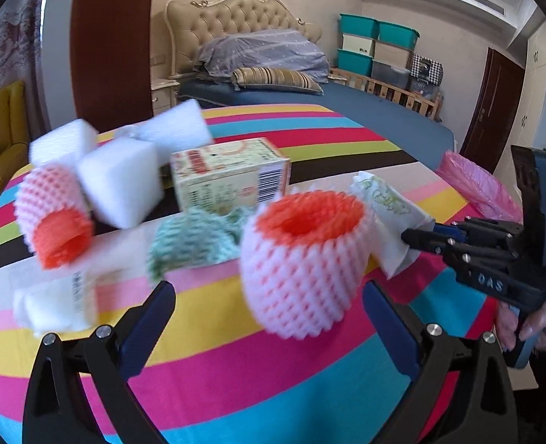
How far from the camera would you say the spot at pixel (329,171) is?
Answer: 29.7 cm
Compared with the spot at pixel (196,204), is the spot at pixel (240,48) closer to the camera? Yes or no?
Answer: no
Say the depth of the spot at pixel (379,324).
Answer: 8.9 cm
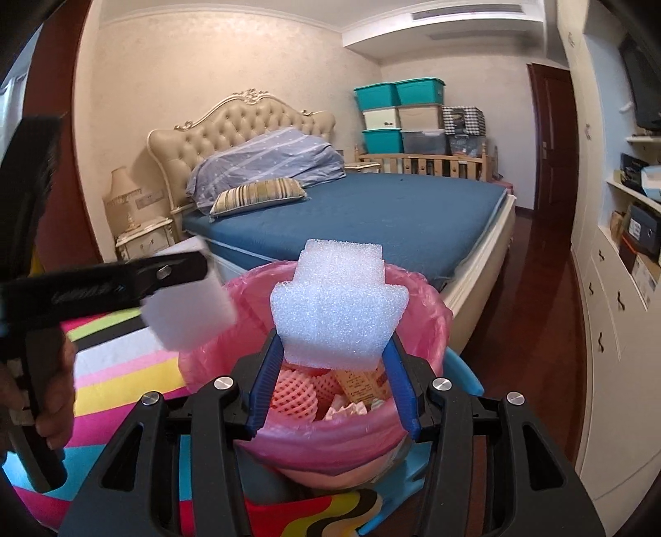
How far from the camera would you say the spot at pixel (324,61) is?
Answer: 241.7 cm
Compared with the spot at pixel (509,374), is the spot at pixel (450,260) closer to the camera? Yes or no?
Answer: yes
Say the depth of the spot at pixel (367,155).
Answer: 316.6 cm
